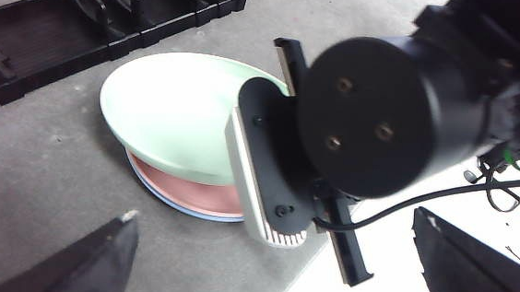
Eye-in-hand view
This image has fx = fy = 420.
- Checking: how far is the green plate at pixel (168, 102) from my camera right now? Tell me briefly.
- About 397 mm from the camera.
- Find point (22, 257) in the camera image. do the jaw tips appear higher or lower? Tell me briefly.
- The jaw tips are higher in the camera image.
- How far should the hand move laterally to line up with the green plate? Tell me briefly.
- Estimate: 104 mm left.
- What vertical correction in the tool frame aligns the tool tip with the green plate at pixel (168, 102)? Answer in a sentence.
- It's 52 mm down in the gripper's frame.
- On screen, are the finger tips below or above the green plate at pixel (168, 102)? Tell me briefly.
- The finger tips appear below the green plate at pixel (168, 102) in the picture.
